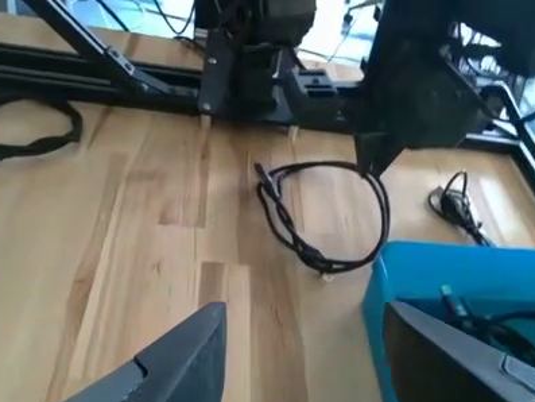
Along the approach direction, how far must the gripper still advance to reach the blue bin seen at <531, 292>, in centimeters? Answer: 28.7
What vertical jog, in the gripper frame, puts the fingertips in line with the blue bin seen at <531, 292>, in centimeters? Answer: down 13.9
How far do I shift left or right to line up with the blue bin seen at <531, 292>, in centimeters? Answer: right 24.5
